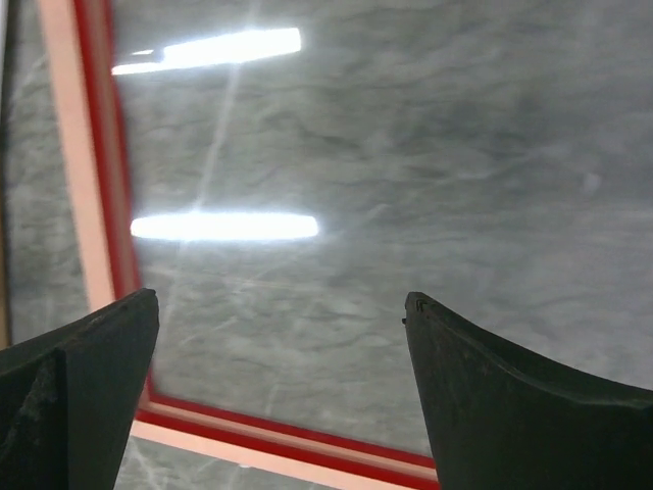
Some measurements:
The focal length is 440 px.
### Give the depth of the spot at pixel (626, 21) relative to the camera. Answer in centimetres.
approx. 16.2 centimetres

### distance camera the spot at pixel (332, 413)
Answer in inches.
approx. 10.4 inches

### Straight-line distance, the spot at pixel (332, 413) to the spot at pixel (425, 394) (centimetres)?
approx. 15.4 centimetres

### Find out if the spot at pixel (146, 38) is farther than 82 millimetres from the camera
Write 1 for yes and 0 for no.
1

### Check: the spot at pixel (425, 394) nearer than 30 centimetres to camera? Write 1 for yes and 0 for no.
1

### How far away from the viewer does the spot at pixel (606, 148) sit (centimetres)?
approx. 18.0 centimetres

